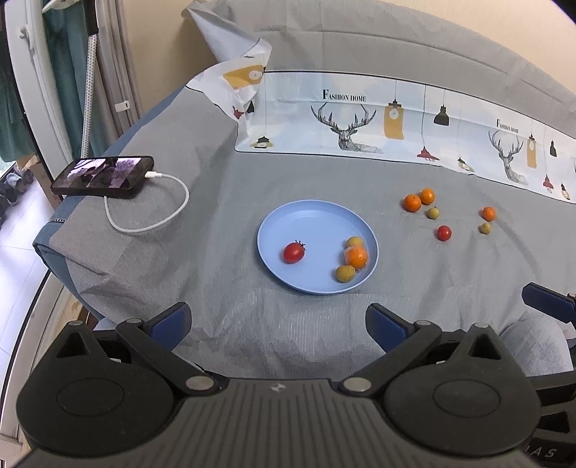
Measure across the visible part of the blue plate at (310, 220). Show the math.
True size ≈ 19.7 cm
Edge pixels: (256, 237), (379, 257)
Size in pixels = √((379 − 256)² + (257 − 237)²) = 125 px
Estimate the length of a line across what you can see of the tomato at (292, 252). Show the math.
True size ≈ 3.7 cm
Edge pixels: (282, 256), (304, 249)
Size in pixels = √((304 − 282)² + (256 − 249)²) = 23 px
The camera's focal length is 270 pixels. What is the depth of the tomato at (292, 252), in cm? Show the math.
Distance from the camera = focal length × true size ÷ size in pixels = 270 × 3.7 ÷ 23 = 43.4 cm
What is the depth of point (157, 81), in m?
0.822
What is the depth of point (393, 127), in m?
0.696
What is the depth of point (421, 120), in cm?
66.7
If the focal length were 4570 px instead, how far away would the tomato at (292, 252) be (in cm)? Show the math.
Distance from the camera = focal length × true size ÷ size in pixels = 4570 × 3.7 ÷ 23 = 735.2 cm
